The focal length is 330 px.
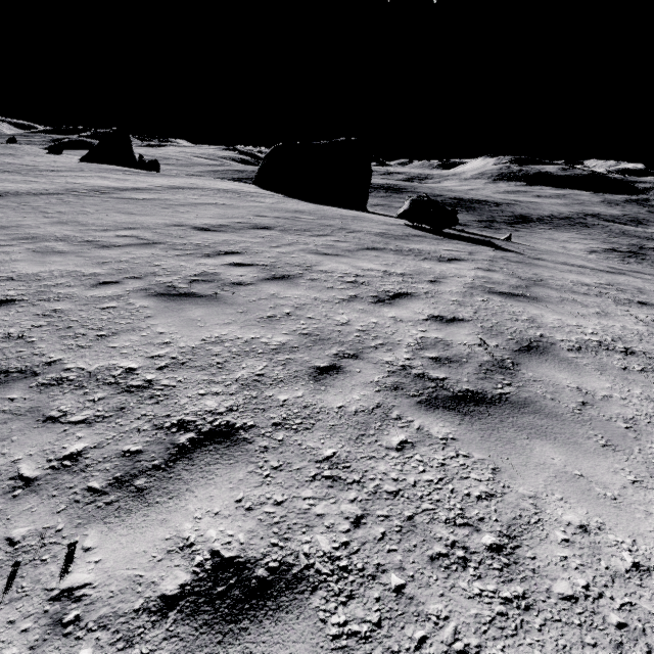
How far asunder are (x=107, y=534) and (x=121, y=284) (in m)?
4.38

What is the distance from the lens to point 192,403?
278 centimetres

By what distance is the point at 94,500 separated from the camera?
1.95 meters

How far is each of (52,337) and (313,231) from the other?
883cm

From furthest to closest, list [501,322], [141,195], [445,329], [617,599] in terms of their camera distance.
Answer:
[141,195], [501,322], [445,329], [617,599]

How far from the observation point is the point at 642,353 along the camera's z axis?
14.2 feet

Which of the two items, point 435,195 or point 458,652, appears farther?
point 435,195

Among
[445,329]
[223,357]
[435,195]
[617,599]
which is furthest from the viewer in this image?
[435,195]

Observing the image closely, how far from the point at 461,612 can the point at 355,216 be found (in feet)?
53.8

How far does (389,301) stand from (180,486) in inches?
158

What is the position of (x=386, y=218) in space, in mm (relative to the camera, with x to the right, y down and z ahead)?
(3356, -6110, 18359)

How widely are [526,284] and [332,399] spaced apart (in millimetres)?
6326

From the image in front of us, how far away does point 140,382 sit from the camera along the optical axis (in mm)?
2982

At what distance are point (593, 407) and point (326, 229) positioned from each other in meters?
10.1

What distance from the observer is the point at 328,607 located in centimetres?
154

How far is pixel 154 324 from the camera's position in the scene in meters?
4.02

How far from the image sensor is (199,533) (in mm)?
1812

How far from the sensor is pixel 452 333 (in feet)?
14.4

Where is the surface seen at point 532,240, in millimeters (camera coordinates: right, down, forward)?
(31504, -13211, 50031)

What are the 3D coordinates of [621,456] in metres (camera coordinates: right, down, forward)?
(2.34, 1.03, 2.60)

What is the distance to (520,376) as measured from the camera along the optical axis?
3555 mm

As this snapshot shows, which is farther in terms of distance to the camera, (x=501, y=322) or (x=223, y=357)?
(x=501, y=322)

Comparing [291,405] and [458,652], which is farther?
[291,405]
